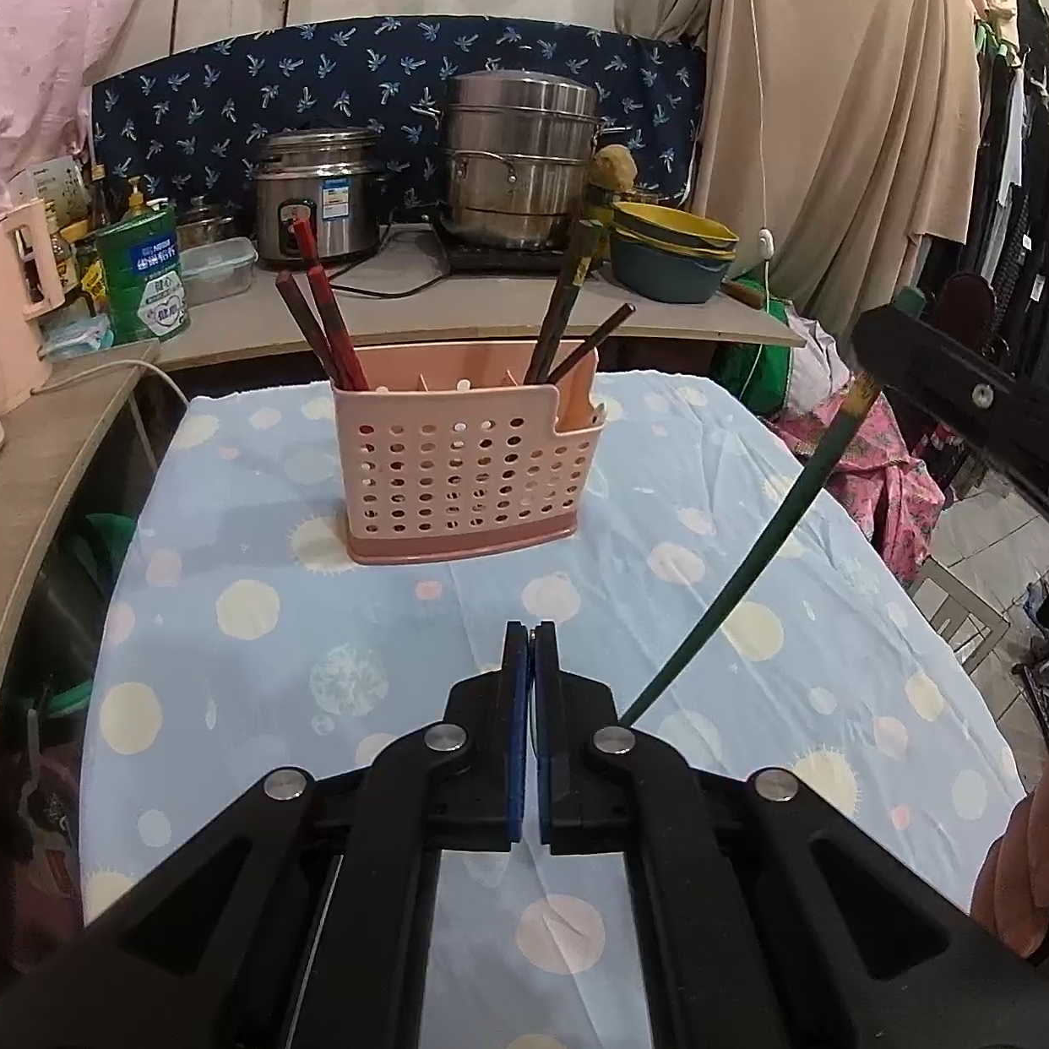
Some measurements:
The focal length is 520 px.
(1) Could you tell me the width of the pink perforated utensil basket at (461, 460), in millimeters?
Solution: 179mm
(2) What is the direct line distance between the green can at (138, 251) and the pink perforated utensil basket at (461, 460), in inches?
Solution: 22.9in
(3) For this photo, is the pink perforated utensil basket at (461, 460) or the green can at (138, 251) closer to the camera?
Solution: the pink perforated utensil basket
